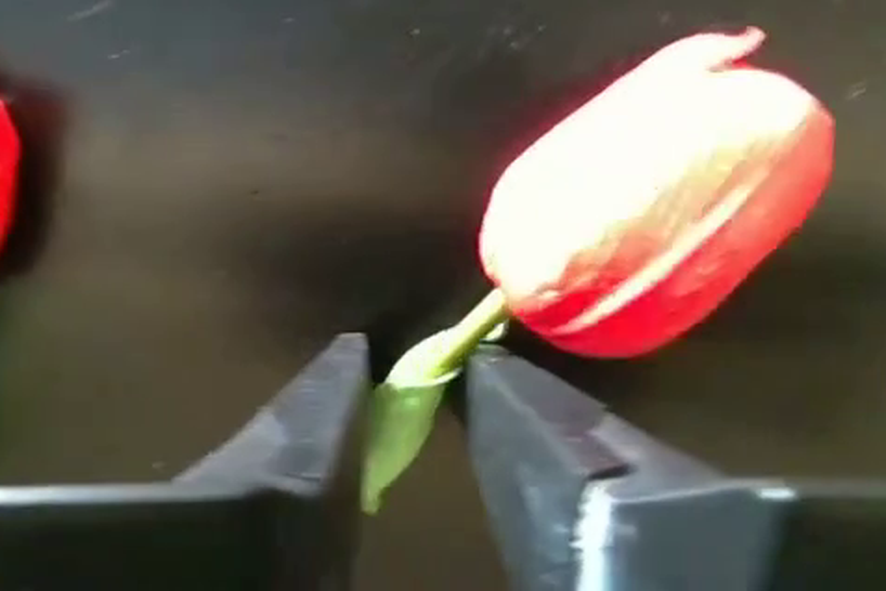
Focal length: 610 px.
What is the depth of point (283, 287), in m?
0.111
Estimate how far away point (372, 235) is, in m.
0.107
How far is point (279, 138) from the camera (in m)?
0.106
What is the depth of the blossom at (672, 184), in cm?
7.9
